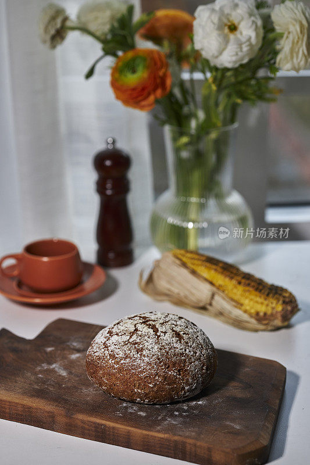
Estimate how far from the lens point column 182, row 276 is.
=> 119.0 cm or so.
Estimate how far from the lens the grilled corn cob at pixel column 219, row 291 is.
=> 115.1 cm or so.
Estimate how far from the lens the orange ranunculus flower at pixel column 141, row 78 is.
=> 118.8 cm or so.
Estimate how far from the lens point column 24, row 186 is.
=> 140.3 cm or so.
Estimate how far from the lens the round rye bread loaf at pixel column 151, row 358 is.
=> 96.0 cm or so.
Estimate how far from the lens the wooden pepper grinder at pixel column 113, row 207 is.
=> 135.3 cm or so.
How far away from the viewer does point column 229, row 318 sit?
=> About 115.8 cm.
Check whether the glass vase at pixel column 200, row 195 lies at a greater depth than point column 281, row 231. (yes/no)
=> no
